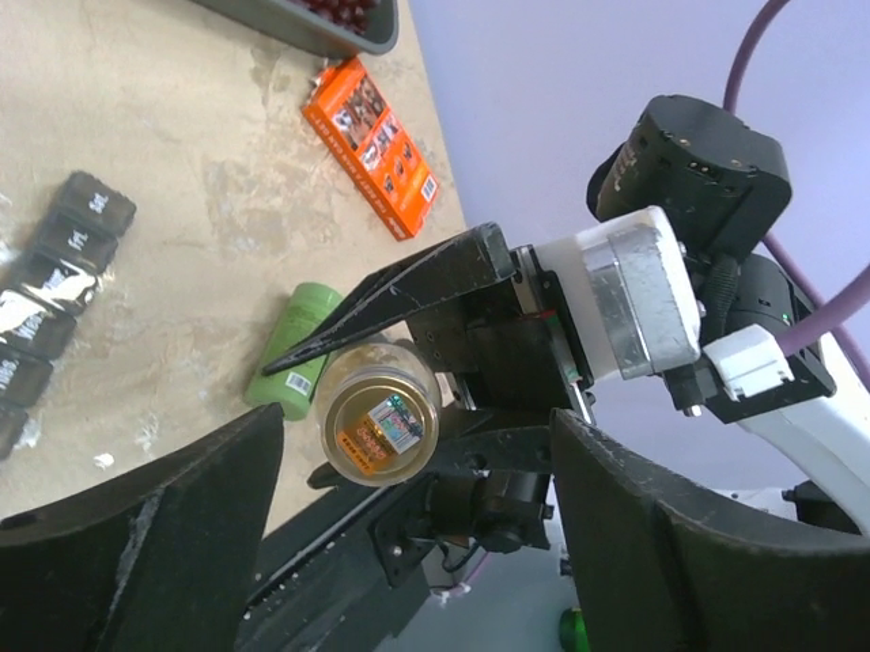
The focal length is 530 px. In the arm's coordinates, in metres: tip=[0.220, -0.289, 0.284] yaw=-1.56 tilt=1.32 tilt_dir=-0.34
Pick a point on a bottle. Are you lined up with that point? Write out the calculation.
Bottle: pixel (313, 302)
Spot straight below the gripper: (42, 454)
Error right in the picture ≈ 0.152 m
Error up in the picture ≈ 0.129 m
Picture right, in the arm's axes = (cos(yaw), sin(yaw)) = (cos(-1.56), sin(-1.56)) = (0.011, -1.000)
Picture up, in the arm's axes = (-sin(yaw), cos(yaw)) = (1.000, 0.011)
Move = error right × picture right + error up × picture up = 0.152 × (0.011, -1.000) + 0.129 × (1.000, 0.011) = (0.131, -0.151) m
Target = tip + move = (0.220, -0.289) + (0.131, -0.151) = (0.351, -0.440) m
Length of the move = √(0.131² + (-0.151)²) = 0.200 m
Lined up (within 0.02 m)? 0.200 ≥ 0.02, so no
